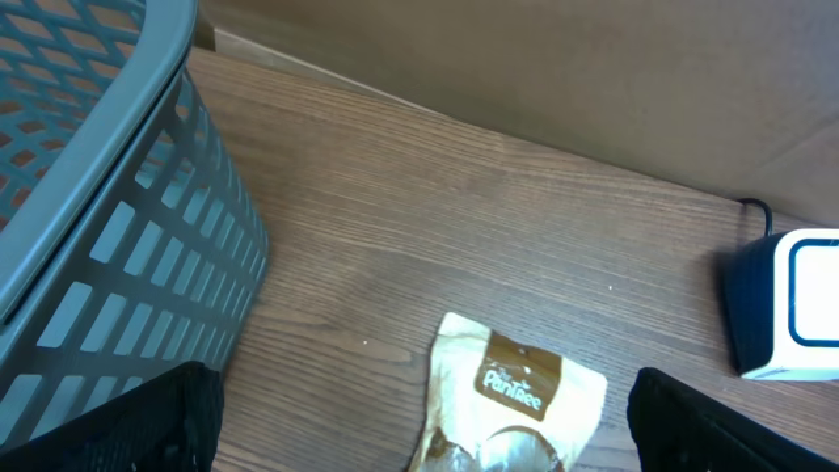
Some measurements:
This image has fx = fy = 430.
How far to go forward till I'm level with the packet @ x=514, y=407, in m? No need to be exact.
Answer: 0.19
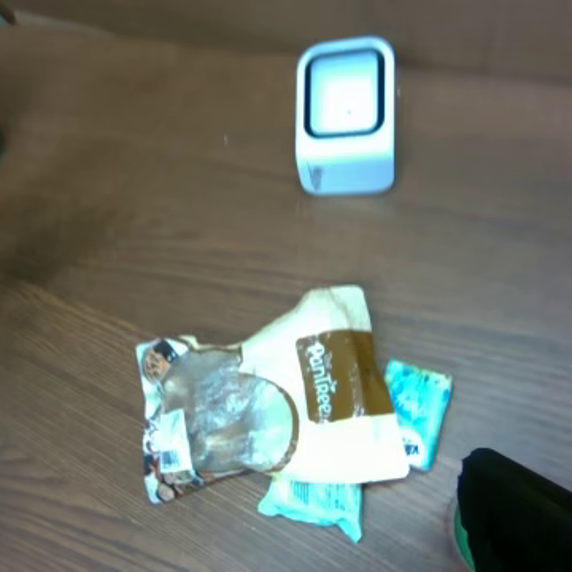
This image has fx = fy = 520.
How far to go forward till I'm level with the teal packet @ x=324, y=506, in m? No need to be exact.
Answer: 0.22
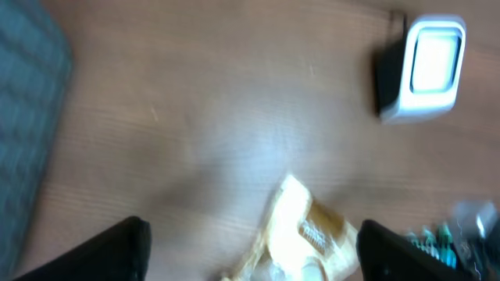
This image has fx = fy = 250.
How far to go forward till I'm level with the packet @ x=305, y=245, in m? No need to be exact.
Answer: 0.17
